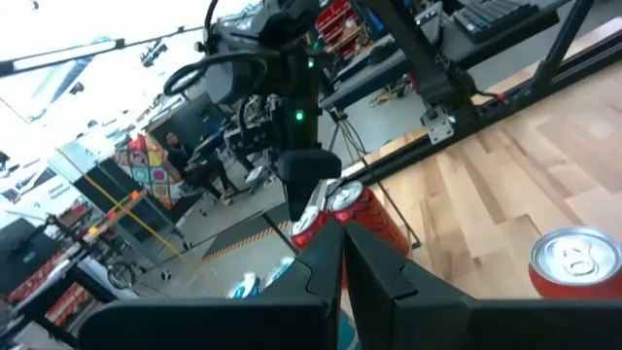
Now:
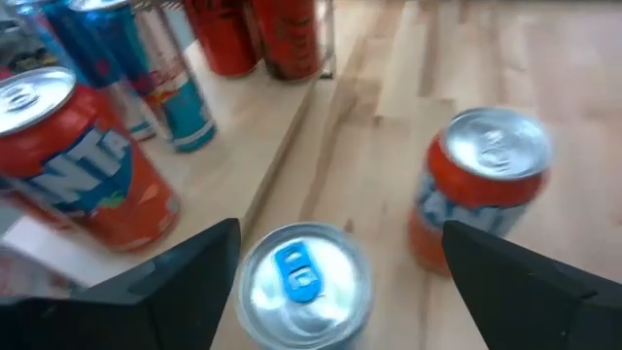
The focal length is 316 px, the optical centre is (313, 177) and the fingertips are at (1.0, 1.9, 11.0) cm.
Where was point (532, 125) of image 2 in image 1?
[598, 233]
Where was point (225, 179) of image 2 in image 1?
out of view
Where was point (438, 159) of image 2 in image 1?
[543, 283]
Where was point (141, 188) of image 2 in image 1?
out of view
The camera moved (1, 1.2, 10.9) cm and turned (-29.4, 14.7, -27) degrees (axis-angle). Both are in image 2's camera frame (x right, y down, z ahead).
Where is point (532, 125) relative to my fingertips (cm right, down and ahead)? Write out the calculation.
Match in image 1: (598, 233)
Lens distortion: small
Corrected for the turn = (598, 233) rotated by (29.4, -14.7, 27) degrees = (460, 162)
Shift in x = 460 - 532 = -72 px
Pixels from centre = 460 - 313 = 147 px
Depth = (focal length · move right - pixels from centre · move ahead) / shift = (316 · 1 - 147 · 10.9) / (-72) = (316 - 1602.3) / (-72) = -1286.3 / (-72) = 17.9 cm
Right of the camera ≈ 12.6 cm
Down from the camera ≈ -3.0 cm
From the fingertips = (right, down, depth) - fingertips = (12.6, -3.0, 17.9) - (1.0, 1.9, 11.0) = (11.6, -4.9, 6.9) cm
Would closing now pinch that exact spot? no
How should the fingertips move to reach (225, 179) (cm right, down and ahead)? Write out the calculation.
Match in image 1: out of view, so can't triangulate
Depth ≈ 27.4 cm
Right of the camera = (x - centre x) · depth / focal length = (225 - 313) · 27.4 / 316 = -7.6 cm
Down from the camera = (y - centre y) · depth / focal length = (179 - 177) · 27.4 / 316 = 0.2 cm
From the fingertips = (right, down, depth) - fingertips = (-7.6, 0.2, 27.4) - (1.0, 1.9, 11.0) = (-8.6, -1.7, 16.4) cm
Would closing now pinch that exact spot? no
